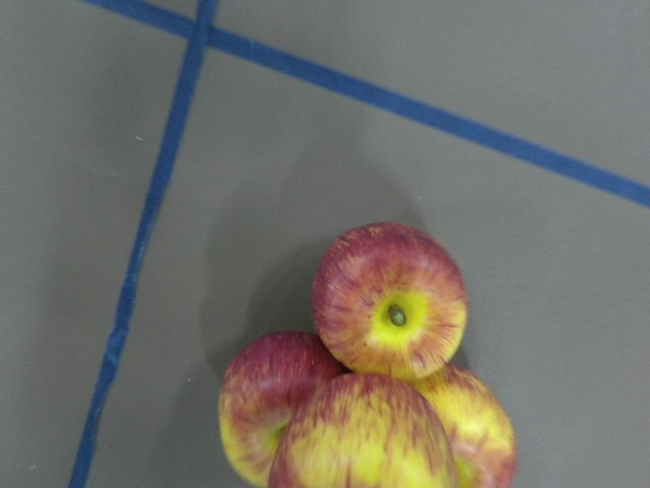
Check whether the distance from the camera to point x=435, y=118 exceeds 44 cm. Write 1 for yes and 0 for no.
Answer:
0
